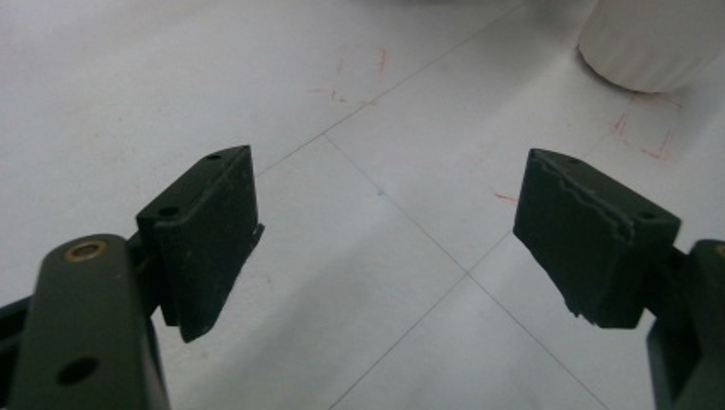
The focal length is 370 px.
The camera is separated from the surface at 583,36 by 8 in.
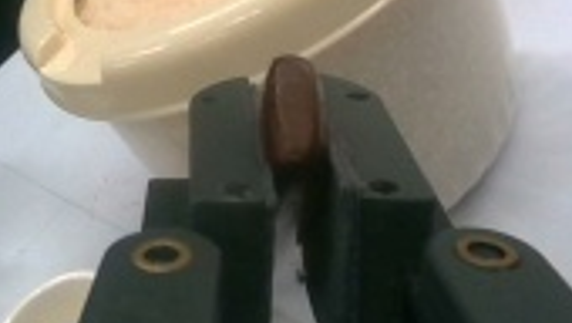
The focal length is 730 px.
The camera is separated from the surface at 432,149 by 11 in.
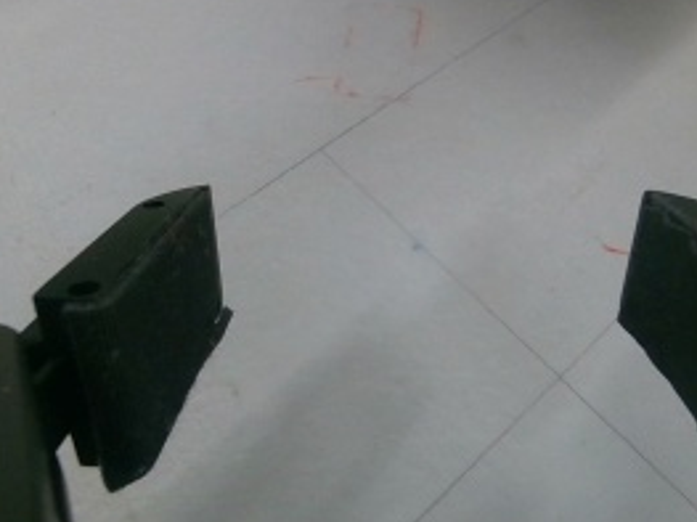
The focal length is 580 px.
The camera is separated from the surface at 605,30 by 8 in.
